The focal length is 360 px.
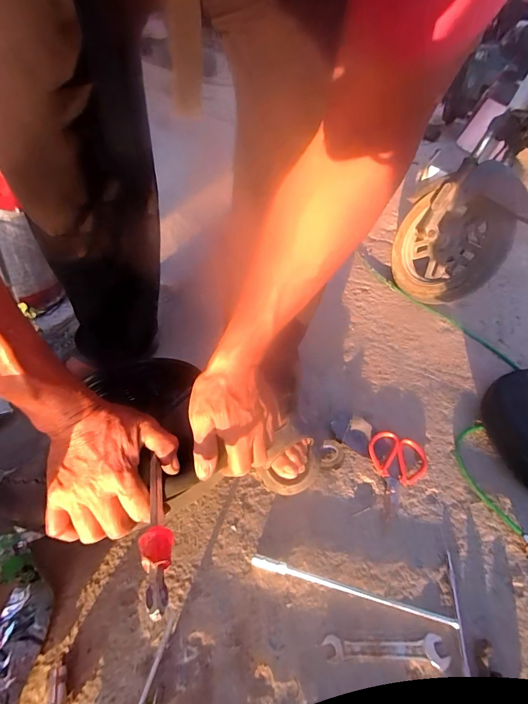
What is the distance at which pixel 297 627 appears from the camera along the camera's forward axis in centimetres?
47.1

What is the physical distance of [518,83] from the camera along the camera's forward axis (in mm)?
1022

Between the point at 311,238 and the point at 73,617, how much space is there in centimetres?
54.4

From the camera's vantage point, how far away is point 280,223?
33.2cm

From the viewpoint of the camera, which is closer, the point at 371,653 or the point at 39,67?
the point at 39,67

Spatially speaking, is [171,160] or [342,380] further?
[171,160]

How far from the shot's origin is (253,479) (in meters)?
0.622

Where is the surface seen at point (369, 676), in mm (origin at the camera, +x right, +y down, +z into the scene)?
(129, 396, 437)

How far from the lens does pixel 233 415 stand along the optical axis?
0.373 meters

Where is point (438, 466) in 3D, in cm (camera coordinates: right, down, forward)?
(32.9, 21.6, 67.4)

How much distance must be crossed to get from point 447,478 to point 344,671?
14.13 inches

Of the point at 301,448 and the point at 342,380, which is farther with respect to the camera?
the point at 342,380

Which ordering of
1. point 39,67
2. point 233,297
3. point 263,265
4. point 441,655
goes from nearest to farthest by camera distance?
point 263,265, point 39,67, point 441,655, point 233,297

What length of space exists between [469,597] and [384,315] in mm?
722

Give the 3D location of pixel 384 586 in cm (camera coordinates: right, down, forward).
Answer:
(17.3, 33.7, 51.3)

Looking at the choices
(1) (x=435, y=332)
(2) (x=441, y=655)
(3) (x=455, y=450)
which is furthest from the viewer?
(1) (x=435, y=332)

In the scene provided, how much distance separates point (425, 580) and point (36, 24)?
0.835 m

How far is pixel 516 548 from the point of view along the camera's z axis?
0.568m

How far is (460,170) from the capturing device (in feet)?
3.231

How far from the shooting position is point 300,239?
0.326 m

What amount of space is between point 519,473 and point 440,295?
1.785 ft

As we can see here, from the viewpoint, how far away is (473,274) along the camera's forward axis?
0.969m

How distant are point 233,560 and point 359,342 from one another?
617mm
